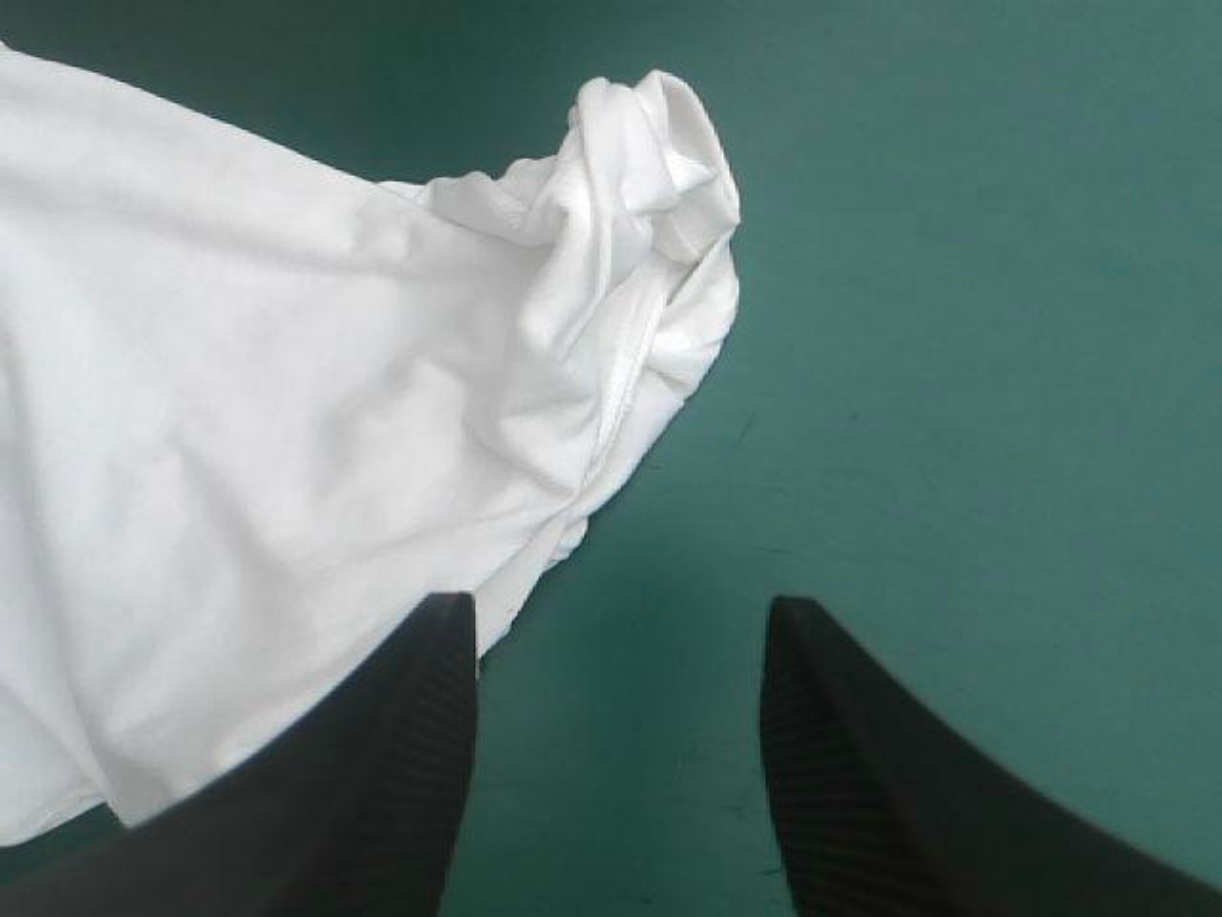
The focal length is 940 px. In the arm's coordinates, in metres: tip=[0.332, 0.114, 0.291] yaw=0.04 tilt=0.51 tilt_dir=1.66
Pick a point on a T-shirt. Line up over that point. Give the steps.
T-shirt: at (640, 172)
Where the gripper would land: (623, 596)
Error right in the image ≈ 0.003 m
Error up in the image ≈ 0.143 m
Image right, in the arm's axes = (cos(yaw), sin(yaw)) = (cos(0.04), sin(0.04)) = (0.999, 0.040)
Image up, in the arm's axes = (-sin(yaw), cos(yaw)) = (-0.040, 0.999)
Move = error right × image right + error up × image up = 0.003 × (0.999, 0.040) + 0.143 × (-0.040, 0.999) = (-0.003, 0.143) m
Target = tip + move = (0.332, 0.114) + (-0.003, 0.143) = (0.329, 0.257) m
Length of the move = √((-0.003)² + 0.143²) = 0.143 m
Lined up before moving (within 0.02 m)? 0.143 ≥ 0.02, so no
